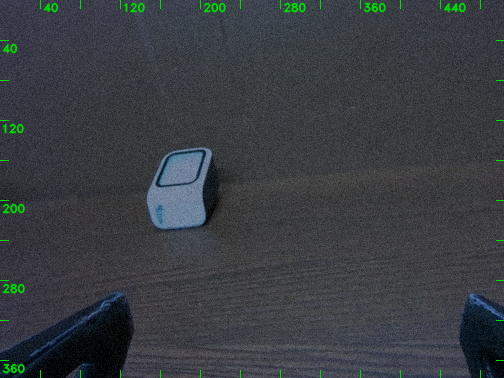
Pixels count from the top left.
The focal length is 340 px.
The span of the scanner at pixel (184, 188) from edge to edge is 11.0 centimeters.
